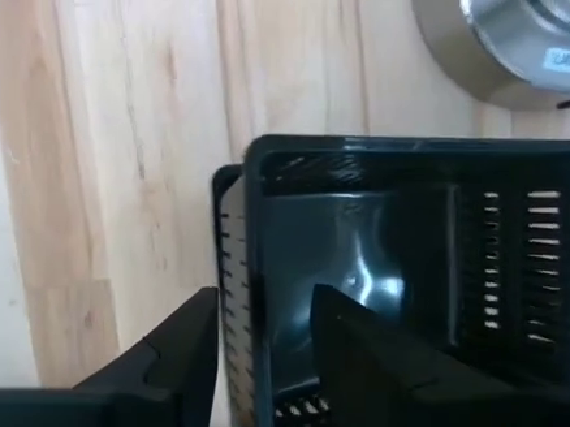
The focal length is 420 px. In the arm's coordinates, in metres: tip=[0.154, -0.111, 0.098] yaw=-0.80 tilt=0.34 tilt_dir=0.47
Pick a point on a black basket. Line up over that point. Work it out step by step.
Black basket: at (415, 268)
Spot straight below the gripper: (224, 262)
Offset right in the picture ≈ 0.103 m
Offset up in the picture ≈ -0.005 m
Picture right, in the arm's axes = (cos(yaw), sin(yaw)) = (cos(-0.80), sin(-0.80)) = (0.697, -0.717)
Picture up, in the arm's axes = (-sin(yaw), cos(yaw)) = (0.717, 0.697)
Move = offset right × picture right + offset up × picture up = 0.103 × (0.697, -0.717) + (-0.005) × (0.717, 0.697) = (0.068, -0.077) m
Target = tip + move = (0.154, -0.111) + (0.068, -0.077) = (0.222, -0.188) m
Length of the move = √(0.068² + (-0.077)²) = 0.103 m
Lined up already (within 0.02 m)? 0.103 ≥ 0.02, so no
